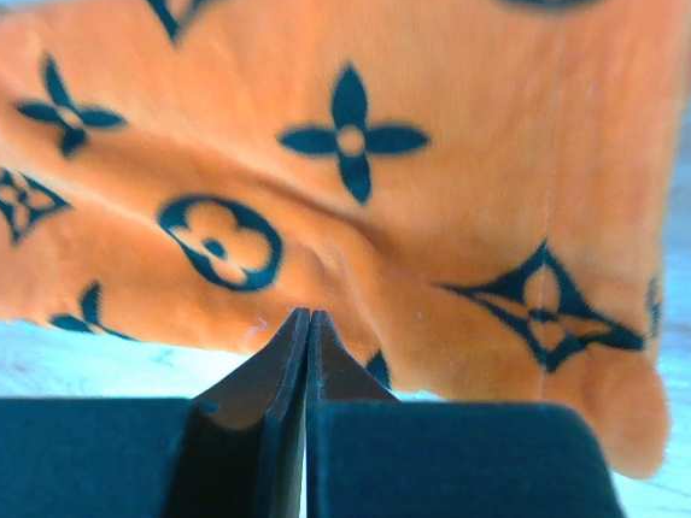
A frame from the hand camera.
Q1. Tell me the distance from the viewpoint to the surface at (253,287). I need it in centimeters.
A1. 21.4 centimeters.

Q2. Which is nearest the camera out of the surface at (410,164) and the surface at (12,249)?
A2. The surface at (410,164).

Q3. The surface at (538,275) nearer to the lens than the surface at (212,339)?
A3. Yes.

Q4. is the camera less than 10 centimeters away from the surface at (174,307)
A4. No.

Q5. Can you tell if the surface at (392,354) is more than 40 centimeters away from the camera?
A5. No.

